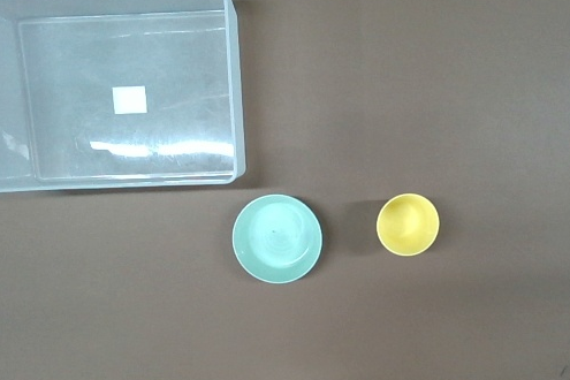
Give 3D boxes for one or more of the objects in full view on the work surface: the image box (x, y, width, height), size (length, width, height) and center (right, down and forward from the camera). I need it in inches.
1. yellow cup: [377, 193, 63, 64]; [3.0, 3.0, 2.0]; [6.3, 1.8, 23.2] in
2. teal bowl: [233, 195, 89, 89]; [4.7, 4.7, 0.9]; [-0.4, 2.7, 24.5] in

